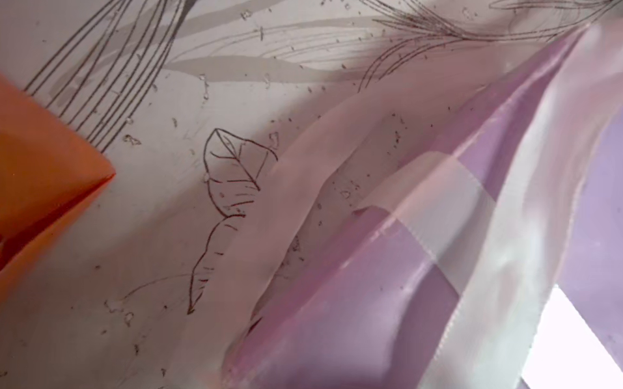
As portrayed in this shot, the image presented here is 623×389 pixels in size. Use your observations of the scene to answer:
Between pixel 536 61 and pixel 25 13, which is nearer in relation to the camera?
pixel 536 61

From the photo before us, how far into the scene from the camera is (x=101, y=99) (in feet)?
0.610

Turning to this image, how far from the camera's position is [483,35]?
0.626 feet

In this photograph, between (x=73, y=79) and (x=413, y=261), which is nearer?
(x=413, y=261)

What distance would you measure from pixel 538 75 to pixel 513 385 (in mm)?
75

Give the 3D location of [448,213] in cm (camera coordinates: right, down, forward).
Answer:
(3.3, 0.4, 10.2)

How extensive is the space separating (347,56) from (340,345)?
126mm

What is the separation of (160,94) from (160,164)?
2.6cm

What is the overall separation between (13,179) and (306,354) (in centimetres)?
8.5

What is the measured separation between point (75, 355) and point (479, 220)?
5.86 inches

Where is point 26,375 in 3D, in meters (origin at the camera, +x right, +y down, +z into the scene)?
(-0.094, 0.058, 0.175)

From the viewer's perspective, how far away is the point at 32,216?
0.144 m

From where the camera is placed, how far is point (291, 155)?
0.184 meters

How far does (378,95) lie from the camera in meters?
0.187

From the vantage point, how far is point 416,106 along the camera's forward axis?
7.34 inches

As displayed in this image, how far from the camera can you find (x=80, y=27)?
0.189 m

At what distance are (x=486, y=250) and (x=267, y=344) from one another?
5.4 centimetres

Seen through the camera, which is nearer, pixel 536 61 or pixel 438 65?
pixel 536 61

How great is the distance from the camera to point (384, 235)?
0.334 ft

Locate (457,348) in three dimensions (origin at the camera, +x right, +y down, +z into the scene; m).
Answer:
(0.033, 0.033, 0.096)

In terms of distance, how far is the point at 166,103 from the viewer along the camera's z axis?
0.610 ft
